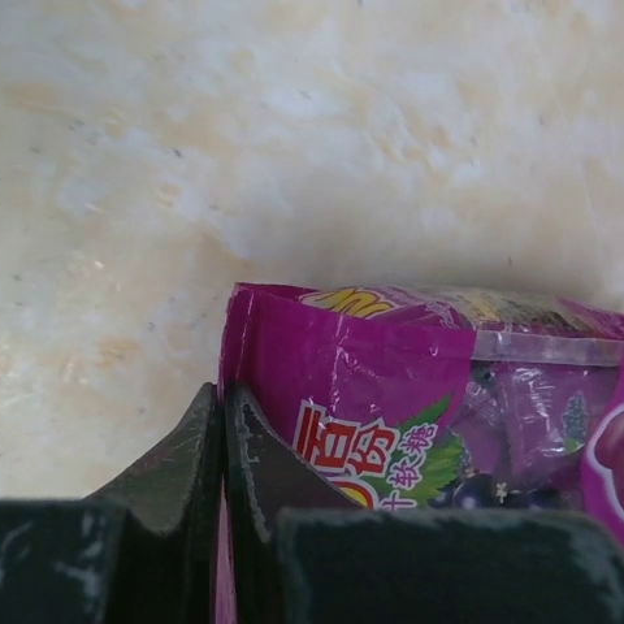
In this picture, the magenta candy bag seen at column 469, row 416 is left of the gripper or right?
Right
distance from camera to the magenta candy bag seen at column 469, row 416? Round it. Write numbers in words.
Fourteen centimetres
